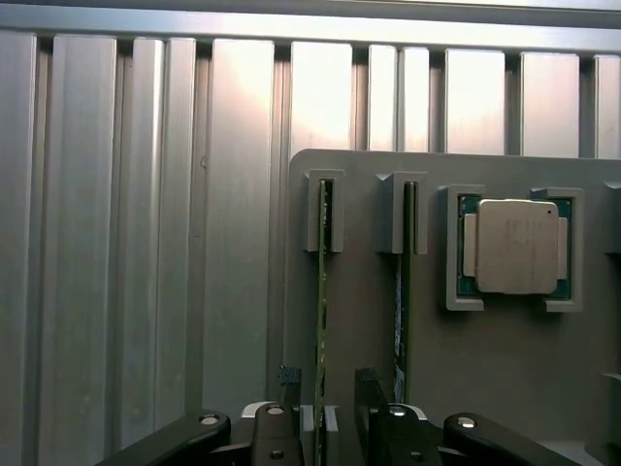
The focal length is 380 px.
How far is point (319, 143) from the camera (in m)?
0.19
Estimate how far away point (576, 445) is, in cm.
18.7
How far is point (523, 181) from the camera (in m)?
0.19
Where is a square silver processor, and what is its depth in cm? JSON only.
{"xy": [516, 256], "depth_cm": 17.3}
